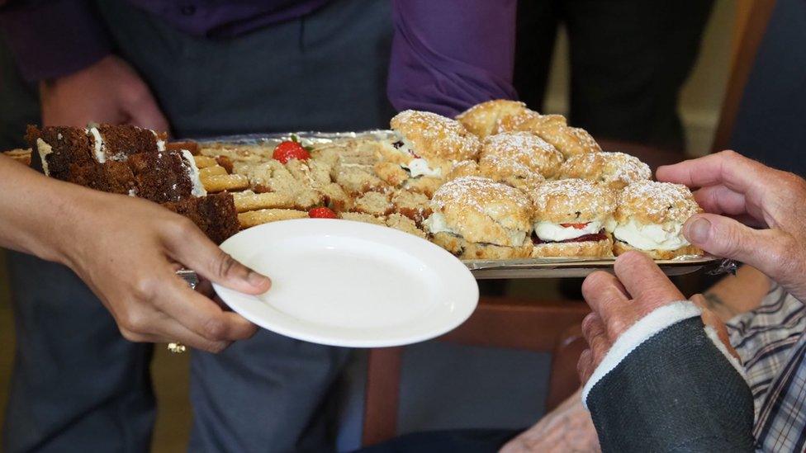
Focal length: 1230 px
distance from camera to the white ceramic plate? Tell me briefly.
Close to 795 millimetres.
From the white ceramic plate located at (349, 283), how far is the scone with cream located at (481, 219)? Answer in a sentence.
I'd say 133 millimetres.
The scone with cream located at (481, 219) and pixel (258, 32): how much farther off is the second one? Tell me briefly.
225 millimetres more distance.
